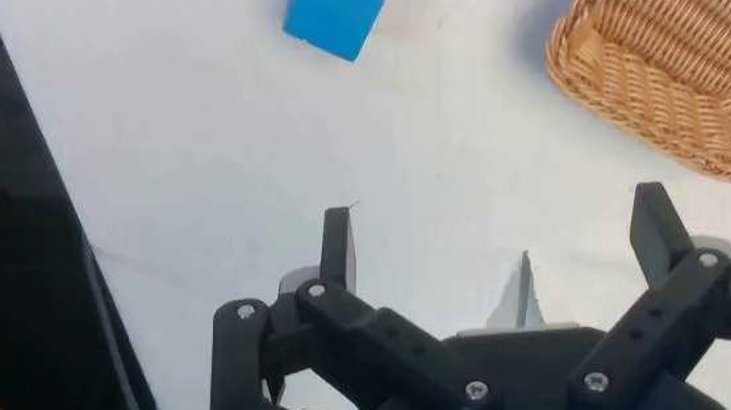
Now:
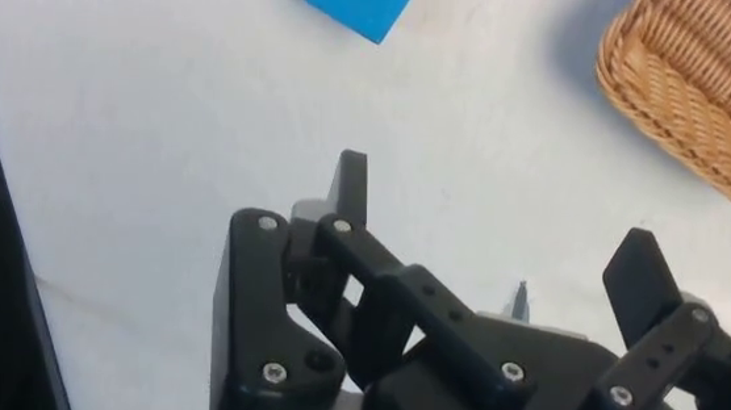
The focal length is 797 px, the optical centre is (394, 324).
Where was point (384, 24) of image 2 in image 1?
[357, 43]
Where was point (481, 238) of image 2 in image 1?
[481, 215]
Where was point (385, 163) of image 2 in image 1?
[383, 157]
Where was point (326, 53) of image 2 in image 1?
[318, 67]
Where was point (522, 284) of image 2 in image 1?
[525, 253]
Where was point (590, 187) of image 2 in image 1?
[575, 163]
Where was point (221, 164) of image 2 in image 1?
[242, 169]
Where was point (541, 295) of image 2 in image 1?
[544, 263]
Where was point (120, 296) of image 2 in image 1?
[173, 285]
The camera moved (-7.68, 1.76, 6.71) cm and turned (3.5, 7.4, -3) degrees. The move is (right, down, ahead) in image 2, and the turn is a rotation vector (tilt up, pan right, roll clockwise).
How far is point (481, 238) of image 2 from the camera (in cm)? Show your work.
In image 1: (481, 215)
Lens distortion: small
Without the rotation = (481, 215) rotated by (-3.5, -7.4, 3) degrees = (382, 267)
Parallax in x = 382 - 481 = -99 px
Pixels from centre = 382 - 394 = -12 px
Depth = (focal length * move right - pixels from centre * move ahead) / parallax = (797 * (-7.68) - (-12) * 6.71) / (-99) = (-6120.96 - (-80.52)) / (-99) = -6040.44 / (-99) = 61.0 cm
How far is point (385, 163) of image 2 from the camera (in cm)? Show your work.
In image 1: (383, 157)
Lens distortion: small
Without the rotation = (383, 157) rotated by (-3.5, -7.4, 3) degrees = (288, 203)
Parallax in x = 288 - 385 = -97 px
Pixels from centre = 288 - 394 = -106 px
Depth = (focal length * move right - pixels from centre * move ahead) / parallax = (797 * (-7.68) - (-106) * 6.71) / (-97) = (-6120.96 - (-711.26)) / (-97) = -5409.7 / (-97) = 55.8 cm
